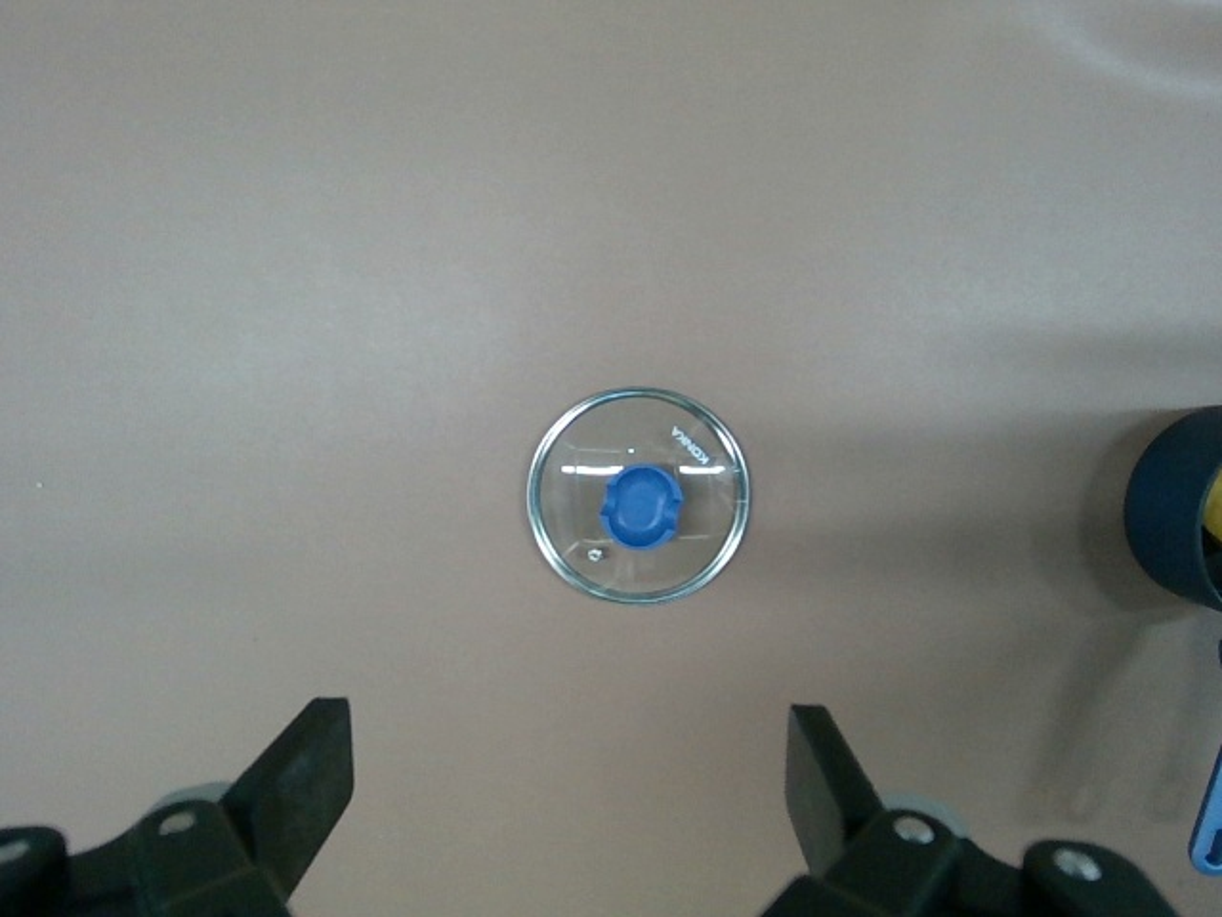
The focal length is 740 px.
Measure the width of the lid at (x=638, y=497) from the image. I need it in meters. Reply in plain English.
The physical width of the lid at (x=638, y=497) comes out to 0.173 m.
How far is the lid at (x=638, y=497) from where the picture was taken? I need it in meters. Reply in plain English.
The distance from the camera to the lid at (x=638, y=497) is 0.535 m.
